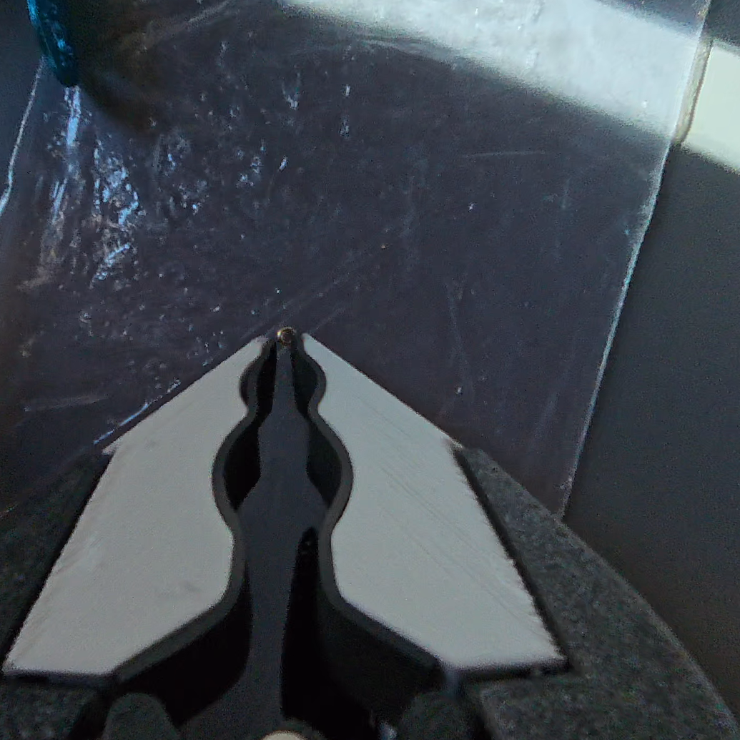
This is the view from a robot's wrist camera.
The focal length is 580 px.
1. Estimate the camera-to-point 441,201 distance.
about 168 millimetres
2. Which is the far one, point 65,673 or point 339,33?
point 339,33
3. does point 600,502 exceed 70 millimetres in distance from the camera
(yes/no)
yes
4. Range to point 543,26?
about 173 millimetres
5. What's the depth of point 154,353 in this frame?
about 157 millimetres
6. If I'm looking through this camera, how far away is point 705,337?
about 172 millimetres
